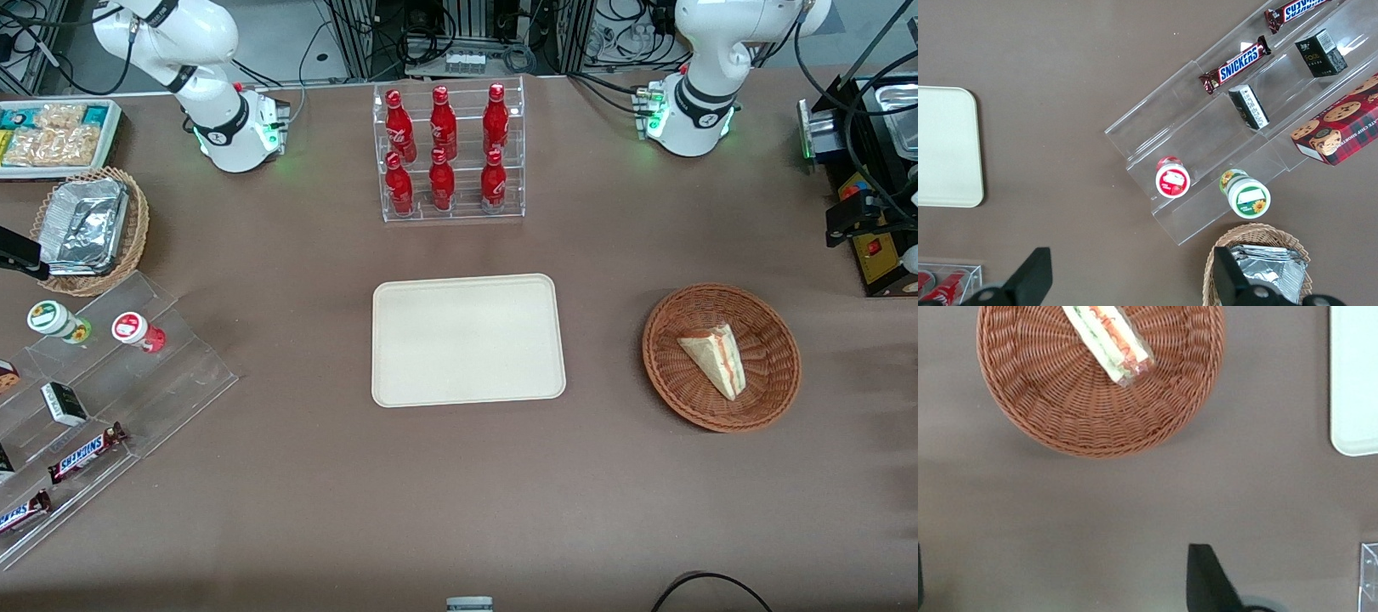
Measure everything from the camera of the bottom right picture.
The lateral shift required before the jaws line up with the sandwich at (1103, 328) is 0.03 m right.
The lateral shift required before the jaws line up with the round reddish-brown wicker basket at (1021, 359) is 0.08 m left.
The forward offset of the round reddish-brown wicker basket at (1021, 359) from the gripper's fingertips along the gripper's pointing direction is 0.44 m.
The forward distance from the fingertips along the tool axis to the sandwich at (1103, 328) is 0.34 m.
